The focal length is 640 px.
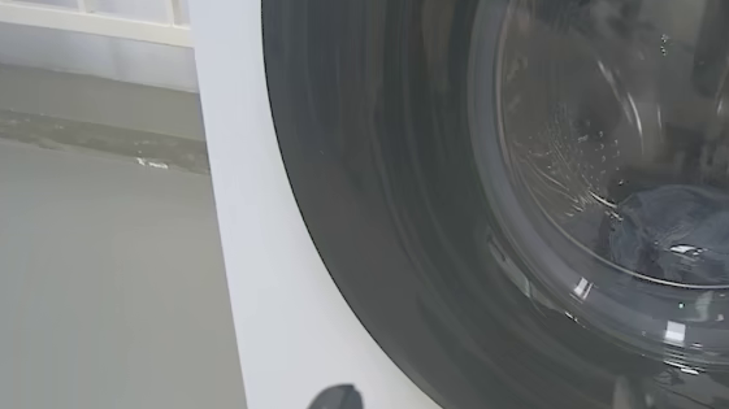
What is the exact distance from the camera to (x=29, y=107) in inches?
53.08

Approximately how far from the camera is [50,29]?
55.78 inches

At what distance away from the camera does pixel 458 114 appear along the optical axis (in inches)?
13.22

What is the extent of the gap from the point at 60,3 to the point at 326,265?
1187 millimetres

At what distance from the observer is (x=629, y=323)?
0.354 meters

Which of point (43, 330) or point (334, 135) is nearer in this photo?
point (334, 135)

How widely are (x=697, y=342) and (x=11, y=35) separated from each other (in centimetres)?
147.9

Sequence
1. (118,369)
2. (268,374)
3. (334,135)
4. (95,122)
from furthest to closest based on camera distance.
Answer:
1. (95,122)
2. (118,369)
3. (268,374)
4. (334,135)

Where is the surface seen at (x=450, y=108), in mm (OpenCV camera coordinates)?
(44, -49, 334)

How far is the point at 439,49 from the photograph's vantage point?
0.321 m

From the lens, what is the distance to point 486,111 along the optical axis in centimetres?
33.7

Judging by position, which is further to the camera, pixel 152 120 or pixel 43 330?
pixel 152 120

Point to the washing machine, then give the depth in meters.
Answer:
(247, 286), 0.437 meters

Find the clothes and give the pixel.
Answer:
[690,235]

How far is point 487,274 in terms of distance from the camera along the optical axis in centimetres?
35.1

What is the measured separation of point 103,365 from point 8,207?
503mm

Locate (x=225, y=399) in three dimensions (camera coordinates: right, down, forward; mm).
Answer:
(-157, 224, 755)

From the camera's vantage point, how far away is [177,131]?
1.260 metres

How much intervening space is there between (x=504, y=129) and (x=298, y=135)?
106mm
